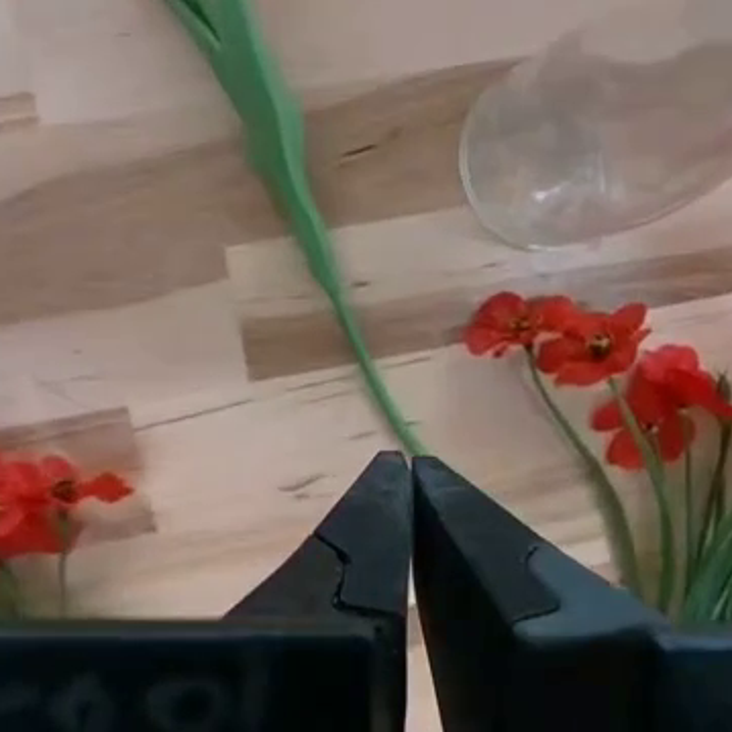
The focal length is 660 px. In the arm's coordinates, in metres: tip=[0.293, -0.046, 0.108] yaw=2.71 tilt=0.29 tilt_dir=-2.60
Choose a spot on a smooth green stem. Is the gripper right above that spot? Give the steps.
Smooth green stem: at (310, 227)
Spot straight below the gripper: (328, 395)
Gap right in the picture ≈ -0.005 m
Gap up in the picture ≈ 0.055 m
Picture right, in the arm's axes = (cos(yaw), sin(yaw)) = (cos(2.71), sin(2.71)) = (-0.908, 0.418)
Picture up, in the arm's axes = (-sin(yaw), cos(yaw)) = (-0.418, -0.908)
Move = gap right · picture right + gap up · picture up = -0.005 · (-0.908, 0.418) + 0.055 · (-0.418, -0.908) = (-0.018, -0.052) m
New position = tip + move = (0.293, -0.046) + (-0.018, -0.052) = (0.275, -0.098) m
Distance to move = √((-0.018)² + (-0.052)²) = 0.055 m
Lined up (within 0.02 m)? 0.055 ≥ 0.02, so no
